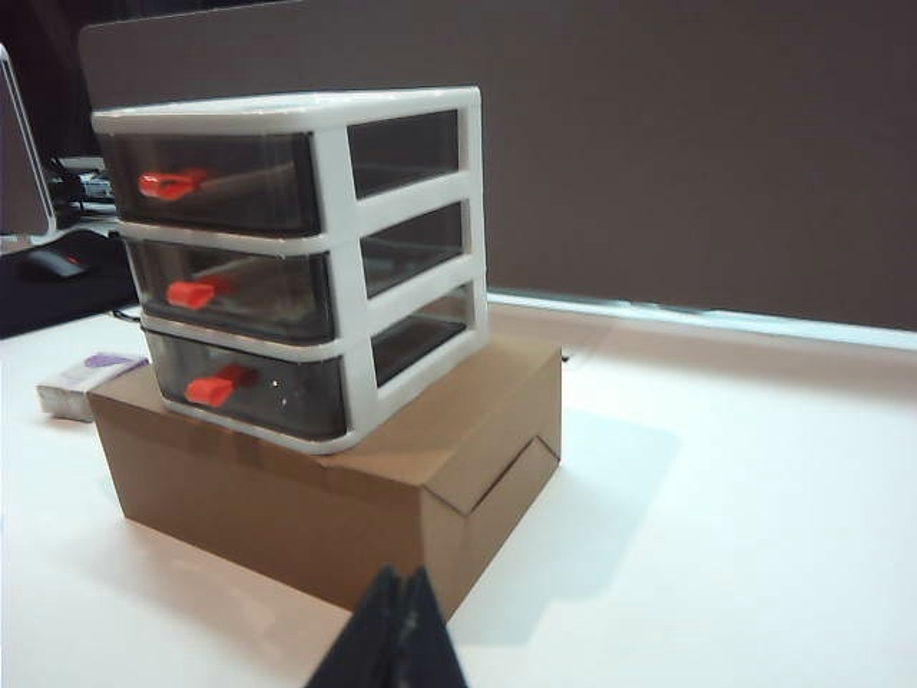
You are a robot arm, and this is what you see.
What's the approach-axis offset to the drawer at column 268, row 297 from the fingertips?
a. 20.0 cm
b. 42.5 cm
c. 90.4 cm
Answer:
a
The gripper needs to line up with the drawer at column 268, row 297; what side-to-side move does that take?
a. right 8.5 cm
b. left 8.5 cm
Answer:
b
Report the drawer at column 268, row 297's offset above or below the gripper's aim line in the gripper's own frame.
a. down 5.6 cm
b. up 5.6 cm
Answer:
a
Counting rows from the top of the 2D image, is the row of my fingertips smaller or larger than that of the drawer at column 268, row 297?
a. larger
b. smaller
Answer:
a
